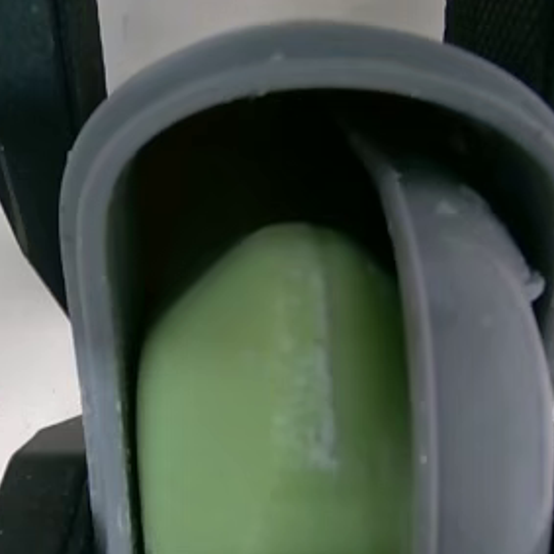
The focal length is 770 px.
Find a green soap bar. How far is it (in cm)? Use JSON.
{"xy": [275, 443], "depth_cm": 5.5}
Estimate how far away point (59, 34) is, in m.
0.069
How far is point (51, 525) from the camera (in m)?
0.064
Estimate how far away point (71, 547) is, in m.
0.063
